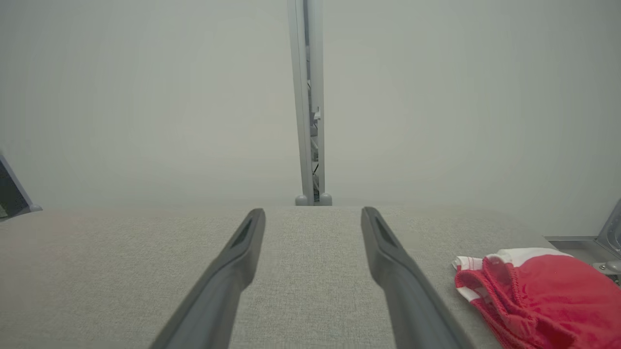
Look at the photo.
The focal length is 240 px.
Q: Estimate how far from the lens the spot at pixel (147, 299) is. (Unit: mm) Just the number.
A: 263
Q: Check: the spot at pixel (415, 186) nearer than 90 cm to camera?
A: Yes.
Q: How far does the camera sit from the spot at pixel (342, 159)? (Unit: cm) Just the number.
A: 71.0
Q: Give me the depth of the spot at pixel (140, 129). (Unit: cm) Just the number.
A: 68.7
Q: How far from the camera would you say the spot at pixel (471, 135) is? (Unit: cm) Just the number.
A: 64.4
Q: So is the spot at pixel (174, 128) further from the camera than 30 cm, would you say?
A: Yes.
